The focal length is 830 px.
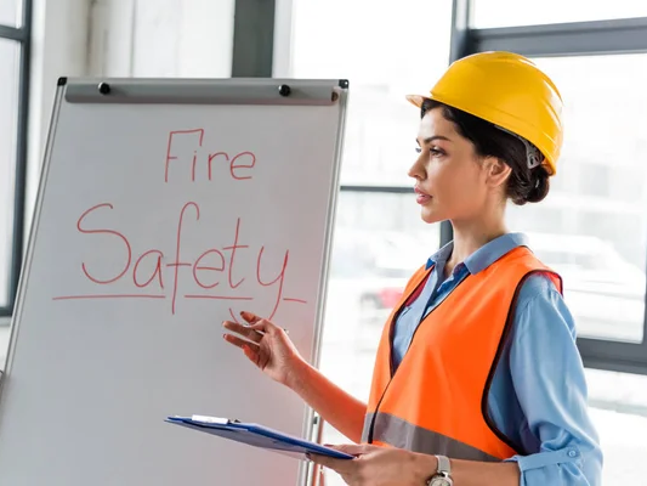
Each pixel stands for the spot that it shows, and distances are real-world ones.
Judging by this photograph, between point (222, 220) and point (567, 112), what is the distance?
1219 mm

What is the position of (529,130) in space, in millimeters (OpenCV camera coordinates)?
(327, -178, 1315)

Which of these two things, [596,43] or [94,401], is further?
[596,43]

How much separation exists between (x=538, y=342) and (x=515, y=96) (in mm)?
390

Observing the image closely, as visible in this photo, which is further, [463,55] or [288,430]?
[463,55]

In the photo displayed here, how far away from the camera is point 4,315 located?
2935mm

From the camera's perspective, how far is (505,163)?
1.35 meters

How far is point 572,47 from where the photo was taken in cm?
244

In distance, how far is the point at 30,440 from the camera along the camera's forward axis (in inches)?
69.3

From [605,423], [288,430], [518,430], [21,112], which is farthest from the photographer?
[21,112]

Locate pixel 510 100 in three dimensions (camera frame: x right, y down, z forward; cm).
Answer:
(30, -23, 131)

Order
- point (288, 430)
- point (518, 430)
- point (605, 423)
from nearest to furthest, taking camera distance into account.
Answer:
point (518, 430), point (288, 430), point (605, 423)

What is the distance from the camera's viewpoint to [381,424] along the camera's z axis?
1.40 meters

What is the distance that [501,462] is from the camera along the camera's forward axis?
3.99 ft

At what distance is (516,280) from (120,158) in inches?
38.7

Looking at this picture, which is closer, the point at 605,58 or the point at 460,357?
the point at 460,357

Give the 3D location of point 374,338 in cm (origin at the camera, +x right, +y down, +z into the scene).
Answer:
(17, 32, 275)

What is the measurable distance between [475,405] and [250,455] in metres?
0.54

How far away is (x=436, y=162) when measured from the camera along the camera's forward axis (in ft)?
4.54

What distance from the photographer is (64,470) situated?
1732mm

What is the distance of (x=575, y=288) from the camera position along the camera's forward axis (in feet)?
8.00

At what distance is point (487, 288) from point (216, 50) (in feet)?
5.86

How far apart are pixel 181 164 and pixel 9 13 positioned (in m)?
1.52
